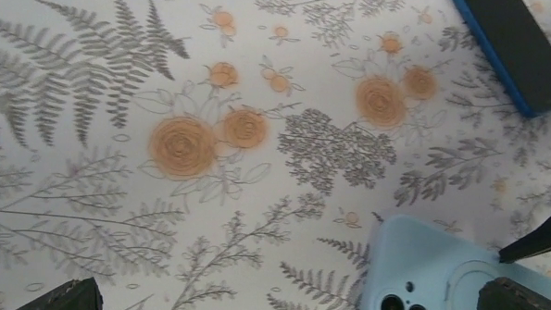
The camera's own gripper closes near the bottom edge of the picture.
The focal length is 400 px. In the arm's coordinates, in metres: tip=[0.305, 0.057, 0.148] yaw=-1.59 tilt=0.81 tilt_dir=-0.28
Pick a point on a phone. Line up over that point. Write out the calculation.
Phone: at (522, 56)
Where the gripper would land: (222, 300)
Offset right in the image ≈ 0.245 m
Offset up in the image ≈ 0.194 m
Image right, in the arm's axes = (cos(yaw), sin(yaw)) = (cos(-1.59), sin(-1.59)) = (-0.019, -1.000)
Image up, in the arm's axes = (-sin(yaw), cos(yaw)) = (1.000, -0.019)
Move = offset right × image right + offset up × image up = 0.245 × (-0.019, -1.000) + 0.194 × (1.000, -0.019) = (0.189, -0.249) m
Target = tip + move = (0.305, 0.057) + (0.189, -0.249) = (0.494, -0.192) m
Length of the move = √(0.189² + (-0.249)²) = 0.313 m
Lined up before the move (within 0.02 m)? 0.313 ≥ 0.02, so no
